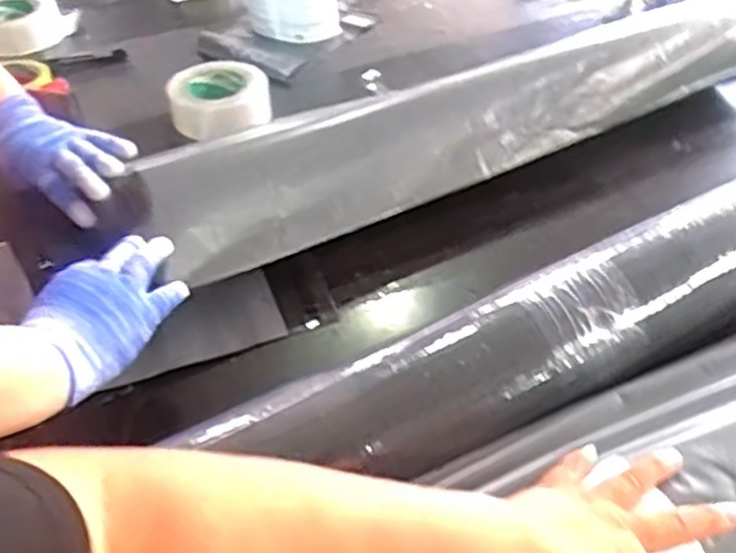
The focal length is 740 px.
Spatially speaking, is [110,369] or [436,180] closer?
[110,369]

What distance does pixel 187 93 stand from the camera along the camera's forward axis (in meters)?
1.006

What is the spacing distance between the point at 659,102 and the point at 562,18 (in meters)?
0.348

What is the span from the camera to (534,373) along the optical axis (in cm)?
55.7

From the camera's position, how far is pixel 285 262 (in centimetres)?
72.0

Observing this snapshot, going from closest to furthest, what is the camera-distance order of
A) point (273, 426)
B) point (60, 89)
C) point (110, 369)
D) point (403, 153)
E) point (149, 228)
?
point (273, 426) → point (110, 369) → point (149, 228) → point (403, 153) → point (60, 89)

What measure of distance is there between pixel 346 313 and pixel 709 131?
0.542 m

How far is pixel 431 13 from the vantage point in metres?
1.206

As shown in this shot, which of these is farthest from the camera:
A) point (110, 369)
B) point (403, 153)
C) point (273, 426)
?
point (403, 153)

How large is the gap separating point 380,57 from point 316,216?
48.1 cm

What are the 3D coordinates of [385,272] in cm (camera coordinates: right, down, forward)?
(1.8, -0.4, 76.7)

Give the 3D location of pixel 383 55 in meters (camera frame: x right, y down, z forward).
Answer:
(0.024, -0.335, 1.138)

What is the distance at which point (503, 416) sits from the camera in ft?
1.818

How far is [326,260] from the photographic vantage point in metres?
0.745

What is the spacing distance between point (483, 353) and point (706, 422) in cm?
16.1

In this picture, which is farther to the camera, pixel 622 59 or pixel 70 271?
pixel 622 59

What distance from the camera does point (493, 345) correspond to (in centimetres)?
55.5

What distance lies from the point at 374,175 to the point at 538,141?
0.200 meters

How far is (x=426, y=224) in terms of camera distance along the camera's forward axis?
31.57 inches

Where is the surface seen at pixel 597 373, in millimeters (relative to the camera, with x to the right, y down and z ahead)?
(182, 77, 579)

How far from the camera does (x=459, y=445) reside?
0.546 meters

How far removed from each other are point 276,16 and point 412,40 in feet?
0.688

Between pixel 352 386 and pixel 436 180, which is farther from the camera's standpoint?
pixel 436 180
